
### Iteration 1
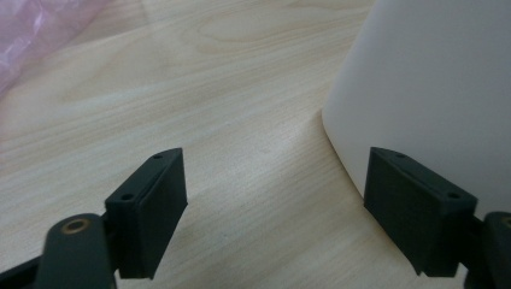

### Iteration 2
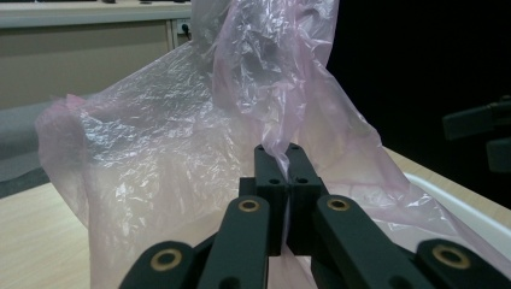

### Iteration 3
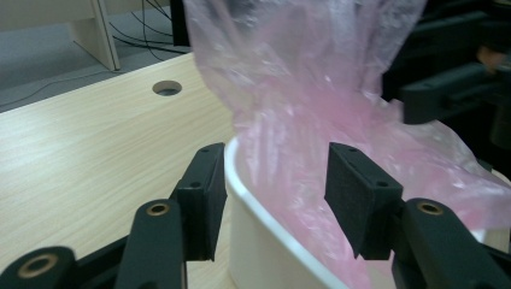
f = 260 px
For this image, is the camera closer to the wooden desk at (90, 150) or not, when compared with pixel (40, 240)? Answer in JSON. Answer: {"value": false}
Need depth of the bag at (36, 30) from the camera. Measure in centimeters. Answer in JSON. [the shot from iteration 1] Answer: {"value_cm": 15.4}
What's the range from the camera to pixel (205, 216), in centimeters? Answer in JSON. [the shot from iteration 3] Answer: {"value_cm": 7.3}
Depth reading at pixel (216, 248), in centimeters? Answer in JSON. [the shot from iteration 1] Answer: {"value_cm": 11.6}
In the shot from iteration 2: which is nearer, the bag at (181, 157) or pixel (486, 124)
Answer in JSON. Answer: {"value": "bag at (181, 157)"}
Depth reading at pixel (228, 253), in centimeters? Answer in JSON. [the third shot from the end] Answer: {"value_cm": 11.6}
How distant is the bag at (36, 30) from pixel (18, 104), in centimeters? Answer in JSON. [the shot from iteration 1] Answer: {"value_cm": 5.2}
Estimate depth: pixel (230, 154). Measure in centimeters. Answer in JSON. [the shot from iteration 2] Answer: {"value_cm": 17.4}
